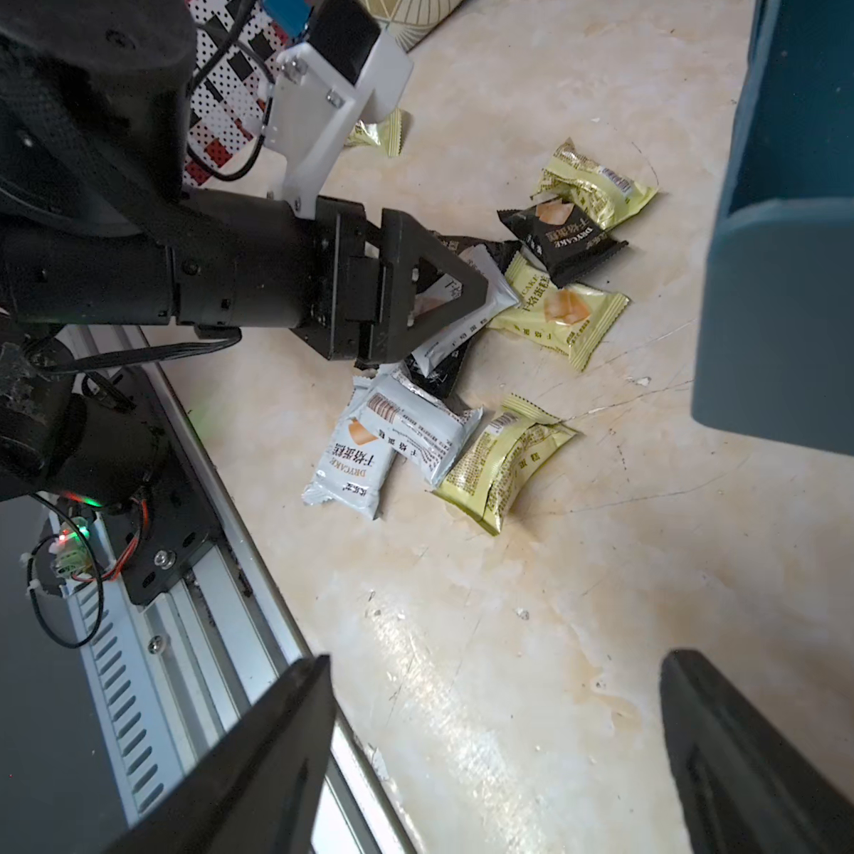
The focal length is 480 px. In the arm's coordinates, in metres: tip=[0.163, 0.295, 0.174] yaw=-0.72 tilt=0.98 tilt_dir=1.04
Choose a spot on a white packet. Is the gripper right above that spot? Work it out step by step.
White packet: at (355, 460)
Spot straight below the gripper: (584, 693)
Gap right in the image: about -0.133 m
Gap up in the image: about 0.123 m
Image right, in the arm's axes = (cos(yaw), sin(yaw)) = (cos(-0.72), sin(-0.72)) = (0.752, -0.659)
Image up, in the arm's axes = (-sin(yaw), cos(yaw)) = (0.659, 0.752)
Move = gap right * image right + gap up * image up = -0.133 * (0.752, -0.659) + 0.123 * (0.659, 0.752) = (-0.019, 0.180) m
Goal = tip + move = (0.163, 0.295) + (-0.019, 0.180) = (0.144, 0.475) m
Distance to move = sqrt((-0.019)^2 + 0.180^2) = 0.181 m
Lined up (within 0.02 m)? 0.181 >= 0.02, so no
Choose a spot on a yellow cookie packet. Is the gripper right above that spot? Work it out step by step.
Yellow cookie packet: at (611, 197)
Spot straight below the gripper: (584, 693)
Gap right in the image: about 0.045 m
Gap up in the image: about 0.273 m
Image right, in the arm's axes = (cos(yaw), sin(yaw)) = (cos(-0.72), sin(-0.72)) = (0.752, -0.659)
Image up, in the arm's axes = (-sin(yaw), cos(yaw)) = (0.659, 0.752)
Move = gap right * image right + gap up * image up = 0.045 * (0.752, -0.659) + 0.273 * (0.659, 0.752) = (0.214, 0.176) m
Goal = tip + move = (0.163, 0.295) + (0.214, 0.176) = (0.377, 0.471) m
Distance to move = sqrt(0.214^2 + 0.176^2) = 0.277 m
Lined up (within 0.02 m)? 0.277 >= 0.02, so no
